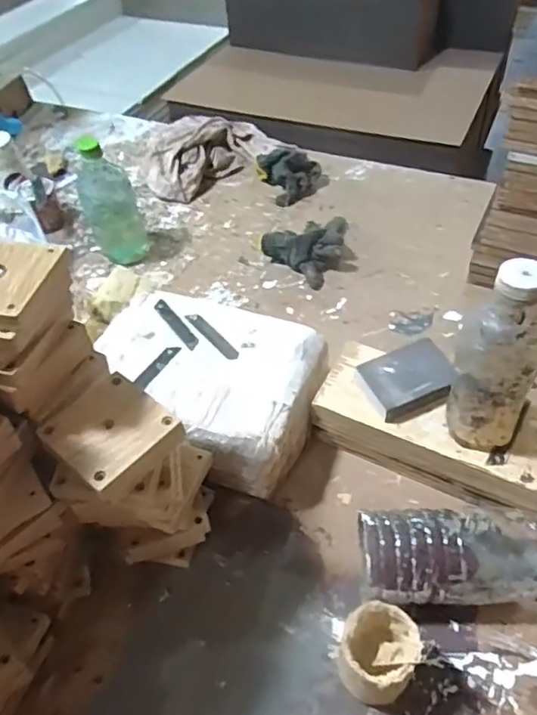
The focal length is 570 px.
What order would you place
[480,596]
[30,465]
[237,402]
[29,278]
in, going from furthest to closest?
[237,402] → [480,596] → [30,465] → [29,278]

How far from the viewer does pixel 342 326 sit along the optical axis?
0.827 meters

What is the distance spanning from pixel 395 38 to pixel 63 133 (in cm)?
170.2

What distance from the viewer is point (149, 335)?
692 mm

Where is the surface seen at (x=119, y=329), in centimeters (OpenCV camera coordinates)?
(-18.5, -3.4, 70.3)

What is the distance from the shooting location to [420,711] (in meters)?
0.503

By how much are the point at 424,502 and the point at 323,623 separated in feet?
0.595

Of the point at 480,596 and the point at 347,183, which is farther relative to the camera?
the point at 347,183

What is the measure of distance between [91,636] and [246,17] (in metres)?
2.444

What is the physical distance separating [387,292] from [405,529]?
418 millimetres

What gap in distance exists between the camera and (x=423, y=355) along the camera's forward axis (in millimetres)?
645

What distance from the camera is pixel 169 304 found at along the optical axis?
727 mm

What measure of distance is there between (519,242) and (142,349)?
516mm

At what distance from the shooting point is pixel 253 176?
106.4cm

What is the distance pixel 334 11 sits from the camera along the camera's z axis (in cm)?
235.0

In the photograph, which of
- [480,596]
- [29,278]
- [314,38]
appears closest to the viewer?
[29,278]

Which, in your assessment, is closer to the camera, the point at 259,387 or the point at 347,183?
the point at 259,387

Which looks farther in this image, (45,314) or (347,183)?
(347,183)

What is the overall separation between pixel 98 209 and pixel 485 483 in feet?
2.149

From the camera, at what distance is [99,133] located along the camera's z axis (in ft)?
3.914

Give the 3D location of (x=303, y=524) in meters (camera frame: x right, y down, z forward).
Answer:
(0.039, 0.184, 0.629)

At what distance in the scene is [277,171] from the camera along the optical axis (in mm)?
999

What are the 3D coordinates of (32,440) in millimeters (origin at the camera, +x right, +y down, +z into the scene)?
(-190, 67, 457)
